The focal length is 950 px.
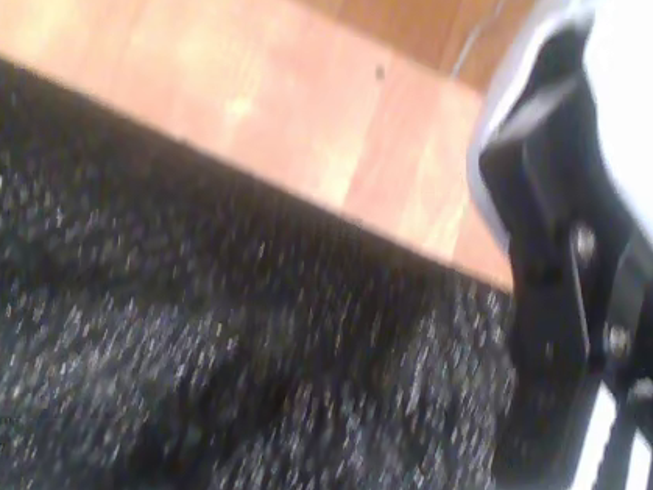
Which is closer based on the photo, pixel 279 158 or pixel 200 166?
pixel 200 166

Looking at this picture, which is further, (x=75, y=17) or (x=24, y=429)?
(x=75, y=17)

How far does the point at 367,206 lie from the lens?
685mm

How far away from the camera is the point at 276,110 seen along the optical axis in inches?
26.95

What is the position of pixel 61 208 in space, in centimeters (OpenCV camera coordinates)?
(-14.2, -2.0, 51.2)

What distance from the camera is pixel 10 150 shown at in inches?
20.21

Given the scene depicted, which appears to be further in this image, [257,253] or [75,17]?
[75,17]

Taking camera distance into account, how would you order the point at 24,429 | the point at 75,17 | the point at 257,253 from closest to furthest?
1. the point at 24,429
2. the point at 257,253
3. the point at 75,17

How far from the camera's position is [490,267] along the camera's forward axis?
0.705m

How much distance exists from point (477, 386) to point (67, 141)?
274mm

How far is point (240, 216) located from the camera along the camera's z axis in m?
0.544

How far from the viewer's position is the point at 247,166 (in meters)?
0.662

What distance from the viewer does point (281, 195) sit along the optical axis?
55.7 centimetres

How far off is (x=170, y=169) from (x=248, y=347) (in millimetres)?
110

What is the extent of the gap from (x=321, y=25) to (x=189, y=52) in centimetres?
10.6

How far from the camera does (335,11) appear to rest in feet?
5.635

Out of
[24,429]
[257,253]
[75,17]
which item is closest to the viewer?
[24,429]

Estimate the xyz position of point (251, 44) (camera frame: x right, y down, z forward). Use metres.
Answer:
(-0.054, -0.144, 0.695)

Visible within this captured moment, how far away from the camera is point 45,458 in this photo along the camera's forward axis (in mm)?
471

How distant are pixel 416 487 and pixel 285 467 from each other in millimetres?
78

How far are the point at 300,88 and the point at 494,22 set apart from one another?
123.0cm

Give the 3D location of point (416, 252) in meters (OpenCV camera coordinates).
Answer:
(0.055, 0.004, 0.577)

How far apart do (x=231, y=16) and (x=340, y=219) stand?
0.213 meters
